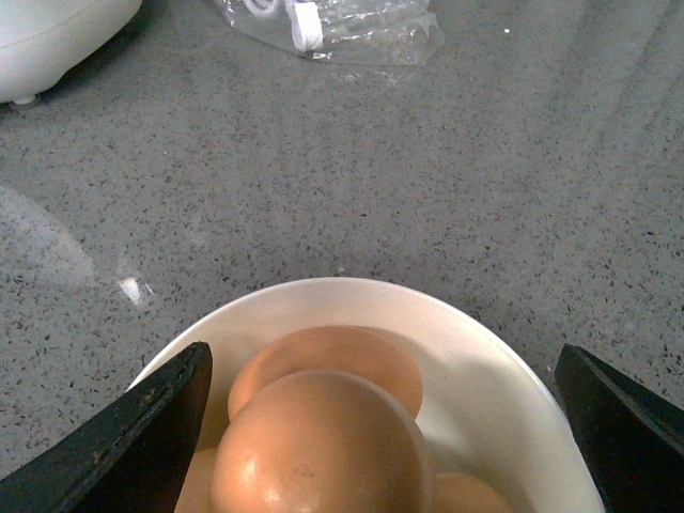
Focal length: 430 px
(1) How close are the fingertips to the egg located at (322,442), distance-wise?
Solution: 25 millimetres
